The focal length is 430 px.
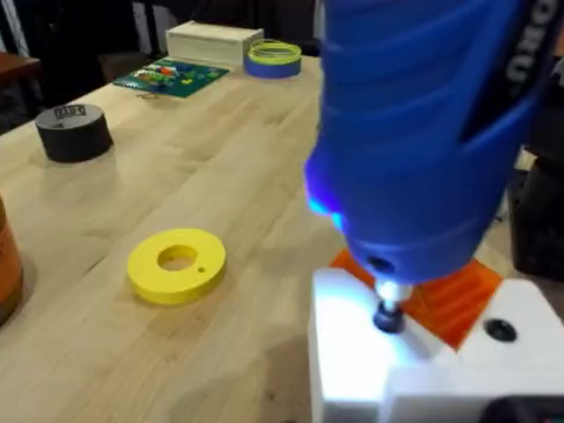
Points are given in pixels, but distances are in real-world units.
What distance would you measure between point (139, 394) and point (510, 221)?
0.415m

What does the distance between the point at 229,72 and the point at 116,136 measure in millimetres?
332

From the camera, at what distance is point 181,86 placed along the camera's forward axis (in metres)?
0.806

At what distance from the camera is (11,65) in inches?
57.07

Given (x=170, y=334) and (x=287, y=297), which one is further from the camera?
(x=287, y=297)

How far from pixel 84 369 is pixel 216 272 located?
0.128m

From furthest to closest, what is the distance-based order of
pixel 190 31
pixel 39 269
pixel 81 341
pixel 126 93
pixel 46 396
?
pixel 190 31
pixel 126 93
pixel 39 269
pixel 81 341
pixel 46 396

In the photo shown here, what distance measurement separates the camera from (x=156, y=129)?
0.665 m

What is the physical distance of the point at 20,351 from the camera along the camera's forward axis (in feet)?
1.111

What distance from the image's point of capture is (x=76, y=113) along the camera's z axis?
1.987 ft

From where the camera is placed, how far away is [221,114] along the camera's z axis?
0.712 meters

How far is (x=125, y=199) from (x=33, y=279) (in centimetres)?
14.0

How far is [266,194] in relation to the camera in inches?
20.47

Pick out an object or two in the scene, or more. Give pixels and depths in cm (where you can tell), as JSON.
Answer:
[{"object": "yellow ring", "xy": [176, 263]}, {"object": "white holder", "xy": [415, 364]}, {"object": "black tape roll", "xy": [74, 129], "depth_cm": 56.1}]

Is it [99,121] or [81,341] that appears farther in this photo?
[99,121]

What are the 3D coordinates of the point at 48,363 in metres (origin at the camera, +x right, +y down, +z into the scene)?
(-0.177, 0.116, 0.330)

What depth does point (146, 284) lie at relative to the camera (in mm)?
375

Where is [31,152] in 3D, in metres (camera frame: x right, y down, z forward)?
(-0.347, -0.082, 0.605)
